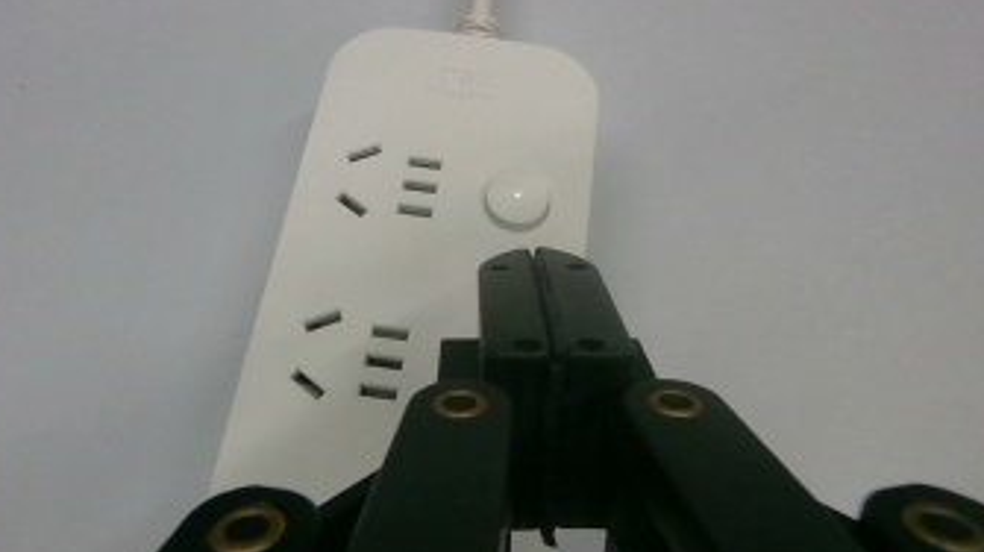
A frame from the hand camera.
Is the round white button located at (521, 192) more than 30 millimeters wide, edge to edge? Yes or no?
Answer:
no
